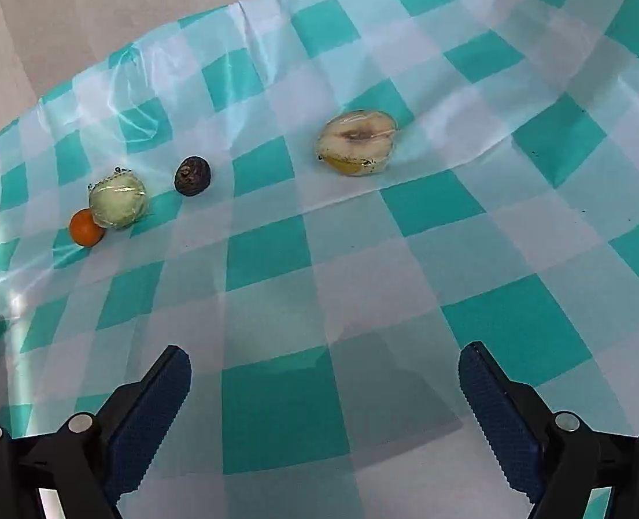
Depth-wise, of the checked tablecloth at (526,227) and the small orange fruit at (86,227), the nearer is the checked tablecloth.
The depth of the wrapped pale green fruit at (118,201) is 304 millimeters.
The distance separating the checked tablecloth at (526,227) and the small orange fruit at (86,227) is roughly 379 millimeters.
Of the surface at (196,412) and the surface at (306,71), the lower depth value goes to the surface at (196,412).
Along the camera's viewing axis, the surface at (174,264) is 251 millimeters out.
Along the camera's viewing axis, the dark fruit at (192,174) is 313 millimeters out.
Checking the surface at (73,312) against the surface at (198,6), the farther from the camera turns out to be the surface at (198,6).
